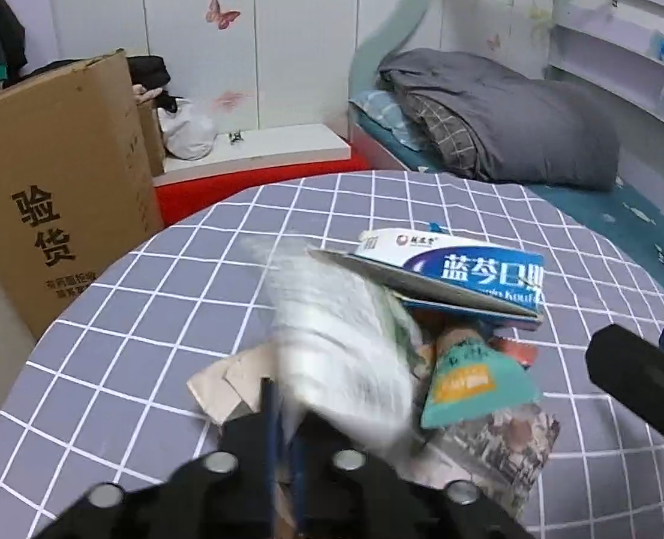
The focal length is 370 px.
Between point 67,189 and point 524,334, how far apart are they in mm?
841

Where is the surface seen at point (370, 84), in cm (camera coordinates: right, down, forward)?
(17.8, -75.8, 137.6)

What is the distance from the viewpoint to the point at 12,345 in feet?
2.36

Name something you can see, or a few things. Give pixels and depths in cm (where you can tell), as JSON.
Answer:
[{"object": "tall cardboard box", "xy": [53, 177], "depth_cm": 60.5}, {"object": "grey checked cloth", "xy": [131, 326], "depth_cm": 19.9}, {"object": "printed packet", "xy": [502, 446], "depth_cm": 13.0}, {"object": "folded grey quilt", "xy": [502, 129], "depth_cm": 94.0}, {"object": "silvery white bag", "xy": [334, 339], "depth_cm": 10.4}, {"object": "teal wrapper", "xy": [473, 387]}]

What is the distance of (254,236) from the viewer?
0.902ft

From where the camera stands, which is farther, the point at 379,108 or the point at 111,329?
the point at 379,108

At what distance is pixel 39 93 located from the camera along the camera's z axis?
1.585 feet

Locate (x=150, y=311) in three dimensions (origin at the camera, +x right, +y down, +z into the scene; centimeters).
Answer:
(-11.4, 2.6, 21.0)

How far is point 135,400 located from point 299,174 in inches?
44.38

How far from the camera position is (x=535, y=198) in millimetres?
354

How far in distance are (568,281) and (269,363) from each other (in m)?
0.25

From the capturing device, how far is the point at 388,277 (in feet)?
0.54

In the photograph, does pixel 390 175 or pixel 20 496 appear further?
pixel 390 175

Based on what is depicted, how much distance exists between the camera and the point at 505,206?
343mm

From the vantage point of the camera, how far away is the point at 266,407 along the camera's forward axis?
96 millimetres

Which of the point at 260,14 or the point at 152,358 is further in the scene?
the point at 260,14

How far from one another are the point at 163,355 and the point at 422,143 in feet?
3.74

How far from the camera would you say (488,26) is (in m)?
1.33
